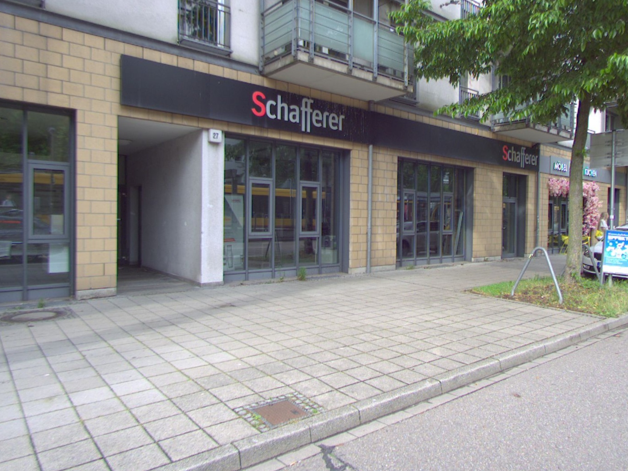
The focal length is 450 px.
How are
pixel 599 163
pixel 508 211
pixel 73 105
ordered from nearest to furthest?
pixel 73 105 → pixel 599 163 → pixel 508 211

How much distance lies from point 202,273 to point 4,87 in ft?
13.8

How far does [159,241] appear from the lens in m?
10.9

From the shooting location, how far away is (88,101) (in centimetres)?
760

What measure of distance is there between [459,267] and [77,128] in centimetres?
972

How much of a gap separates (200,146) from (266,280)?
9.82 feet

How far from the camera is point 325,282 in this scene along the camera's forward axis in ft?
31.7

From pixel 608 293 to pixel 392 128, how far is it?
6.19m

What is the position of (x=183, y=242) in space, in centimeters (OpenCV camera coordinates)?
(-271, 14, 969)

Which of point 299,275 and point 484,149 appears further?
point 484,149

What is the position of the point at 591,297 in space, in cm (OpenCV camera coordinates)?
(497, 107, 781)

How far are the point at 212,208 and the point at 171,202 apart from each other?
1.67 metres

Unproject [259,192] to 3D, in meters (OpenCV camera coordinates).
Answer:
(-2.27, -1.75, 19.23)

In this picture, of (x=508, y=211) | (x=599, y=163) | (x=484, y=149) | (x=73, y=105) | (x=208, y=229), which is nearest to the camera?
(x=73, y=105)

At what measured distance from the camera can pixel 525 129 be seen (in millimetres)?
14345

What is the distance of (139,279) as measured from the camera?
32.3 ft

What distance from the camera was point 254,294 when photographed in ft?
27.2

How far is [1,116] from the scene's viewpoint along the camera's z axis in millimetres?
8264

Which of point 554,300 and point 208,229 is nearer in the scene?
point 554,300

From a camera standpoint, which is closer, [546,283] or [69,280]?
[69,280]

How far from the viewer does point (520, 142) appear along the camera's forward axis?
15664 millimetres

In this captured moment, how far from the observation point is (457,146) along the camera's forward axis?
43.4 ft

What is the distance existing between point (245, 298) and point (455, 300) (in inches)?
143
